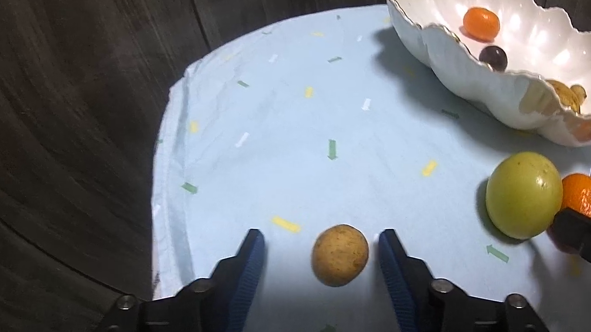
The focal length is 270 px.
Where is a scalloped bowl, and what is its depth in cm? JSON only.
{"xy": [444, 3], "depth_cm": 25.3}
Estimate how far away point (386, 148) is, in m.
0.17
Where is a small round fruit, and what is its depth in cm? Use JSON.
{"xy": [339, 252], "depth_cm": 11.0}
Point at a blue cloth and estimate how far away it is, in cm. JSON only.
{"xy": [257, 115], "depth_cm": 19.7}
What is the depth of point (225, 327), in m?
0.07
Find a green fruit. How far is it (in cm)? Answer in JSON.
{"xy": [523, 189], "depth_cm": 10.2}
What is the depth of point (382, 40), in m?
0.26
